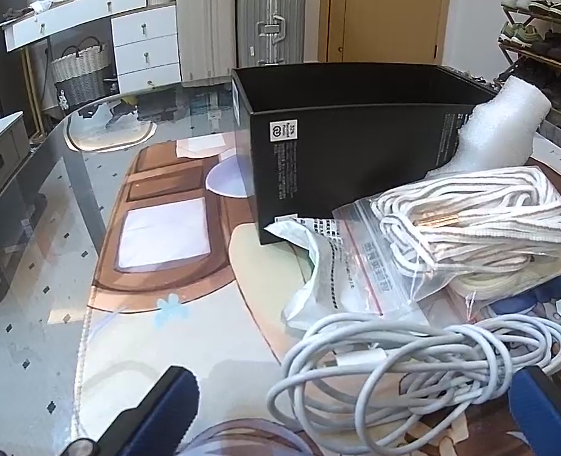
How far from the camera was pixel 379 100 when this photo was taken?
0.29 meters

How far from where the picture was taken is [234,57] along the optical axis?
178.7 centimetres

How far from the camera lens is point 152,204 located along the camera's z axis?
0.25m

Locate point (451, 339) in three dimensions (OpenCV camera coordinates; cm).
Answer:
(5.6, 3.7, 11.0)

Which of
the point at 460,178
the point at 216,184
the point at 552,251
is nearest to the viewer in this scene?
the point at 552,251

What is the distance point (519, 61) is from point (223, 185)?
1983mm

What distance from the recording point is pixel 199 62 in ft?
5.80

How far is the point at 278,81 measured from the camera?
0.26 meters

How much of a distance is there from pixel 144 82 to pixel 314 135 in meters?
1.93

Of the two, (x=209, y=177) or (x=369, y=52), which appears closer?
(x=209, y=177)

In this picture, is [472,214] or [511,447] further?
[472,214]

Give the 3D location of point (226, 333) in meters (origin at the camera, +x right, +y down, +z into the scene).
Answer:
(-0.024, 0.045, 0.157)

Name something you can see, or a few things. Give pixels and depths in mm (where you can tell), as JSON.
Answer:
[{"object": "flat printed plastic bag", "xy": [340, 270], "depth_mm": 162}, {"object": "open black box", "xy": [352, 136], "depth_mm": 177}, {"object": "coiled white cable", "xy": [412, 373]}]

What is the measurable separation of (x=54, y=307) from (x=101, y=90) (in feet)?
4.72

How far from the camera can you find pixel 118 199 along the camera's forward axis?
259 millimetres

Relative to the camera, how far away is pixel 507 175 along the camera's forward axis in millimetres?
162

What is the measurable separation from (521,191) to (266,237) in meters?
0.14

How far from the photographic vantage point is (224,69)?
1816 mm
